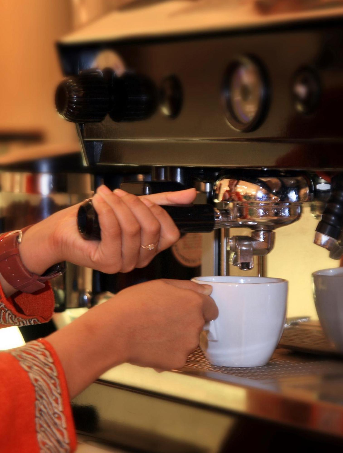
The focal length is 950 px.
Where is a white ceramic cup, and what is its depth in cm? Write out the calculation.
Position in the image: (244, 319)
Opposite edges: (227, 366), (261, 277)
Size in the image = sqrt((261 - 227)^2 + (366 - 277)^2) = 95 px
Physical size: about 8.5 cm
Distance = focal length * physical size / size in the image = 950 * 8.5 / 95 = 85.0 cm
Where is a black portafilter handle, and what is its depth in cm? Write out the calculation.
Position in the image: (177, 213)
Opposite edges: (77, 222), (213, 217)
Size in the image = sqrt((213 - 77)^2 + (222 - 217)^2) = 136 px
Physical size: about 12.5 cm
Distance = focal length * physical size / size in the image = 950 * 12.5 / 136 = 87.3 cm
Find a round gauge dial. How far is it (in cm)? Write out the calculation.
Position in the image: (244, 94)
Opposite edges: (244, 57), (245, 131)
Size in the image = sqrt((245 - 244)^2 + (131 - 57)^2) = 74 px
Physical size: about 6.7 cm
Distance = focal length * physical size / size in the image = 950 * 6.7 / 74 = 86.0 cm
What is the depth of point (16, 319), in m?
1.03
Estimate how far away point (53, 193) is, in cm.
115.6
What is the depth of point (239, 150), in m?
0.89
